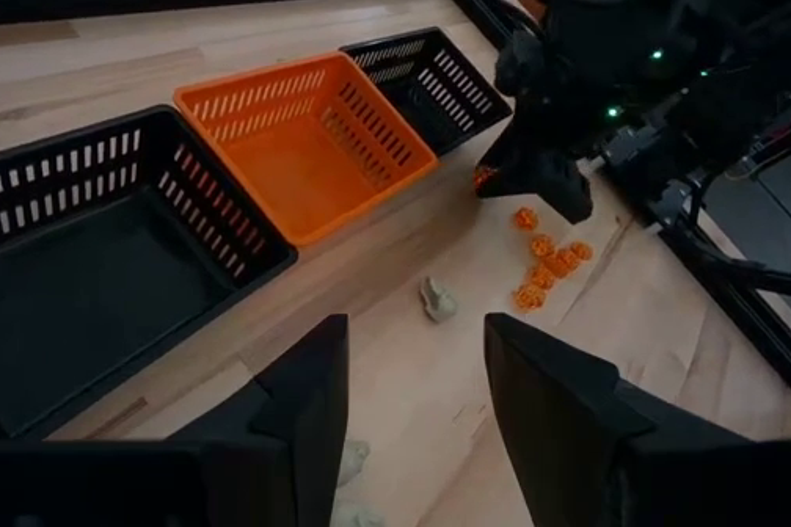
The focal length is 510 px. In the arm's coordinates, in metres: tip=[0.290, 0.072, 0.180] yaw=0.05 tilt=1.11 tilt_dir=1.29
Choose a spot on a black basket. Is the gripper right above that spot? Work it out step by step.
Black basket: at (66, 250)
Spot straight below the gripper: (185, 499)
Offset right in the image ~ -0.088 m
Offset up in the image ~ 0.109 m
Image right, in the arm's axes = (cos(yaw), sin(yaw)) = (cos(0.05), sin(0.05)) = (0.999, 0.050)
Image up, in the arm's axes = (-sin(yaw), cos(yaw)) = (-0.050, 0.999)
Move = offset right * image right + offset up * image up = -0.088 * (0.999, 0.050) + 0.109 * (-0.050, 0.999) = (-0.093, 0.104) m
New position = tip + move = (0.290, 0.072) + (-0.093, 0.104) = (0.197, 0.176) m
Length of the move = sqrt((-0.093)**2 + 0.104**2) = 0.140 m
Lined up (within 0.02 m)? 0.140 >= 0.02, so no
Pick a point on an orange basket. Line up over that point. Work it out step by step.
Orange basket: at (314, 141)
Spot straight below the gripper: (185, 499)
Offset right in the image ~ 0.037 m
Offset up in the image ~ 0.257 m
Image right, in the arm's axes = (cos(yaw), sin(yaw)) = (cos(0.05), sin(0.05)) = (0.999, 0.050)
Image up, in the arm's axes = (-sin(yaw), cos(yaw)) = (-0.050, 0.999)
Move = offset right * image right + offset up * image up = 0.037 * (0.999, 0.050) + 0.257 * (-0.050, 0.999) = (0.024, 0.259) m
New position = tip + move = (0.290, 0.072) + (0.024, 0.259) = (0.314, 0.331) m
Length of the move = sqrt(0.024**2 + 0.259**2) = 0.260 m
Lined up before the move (within 0.02 m)? 0.260 >= 0.02, so no
